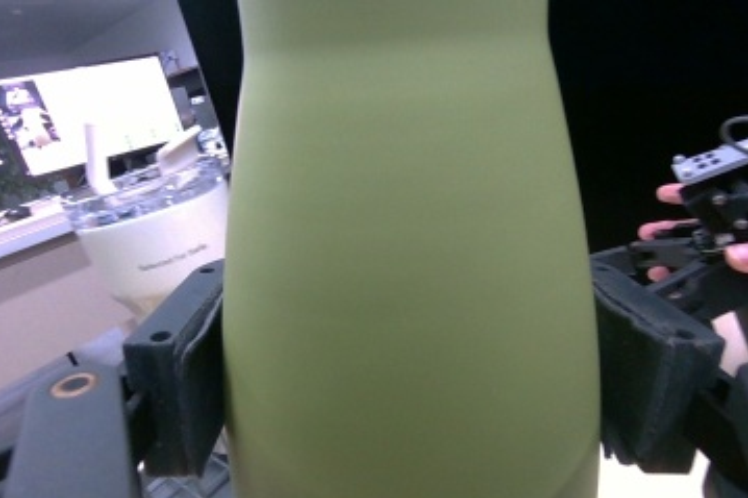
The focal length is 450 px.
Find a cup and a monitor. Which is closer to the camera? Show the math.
Cup: pixel (151, 226), depth ≈ 26.0 cm
Monitor: pixel (111, 94), depth ≈ 179.2 cm
Compare the depths: 26.0 < 179.2
Closer to the camera: cup
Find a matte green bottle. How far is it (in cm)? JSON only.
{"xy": [411, 338], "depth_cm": 5.9}
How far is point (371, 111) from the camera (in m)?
0.057
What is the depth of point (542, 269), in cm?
6.2
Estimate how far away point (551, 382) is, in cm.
6.4
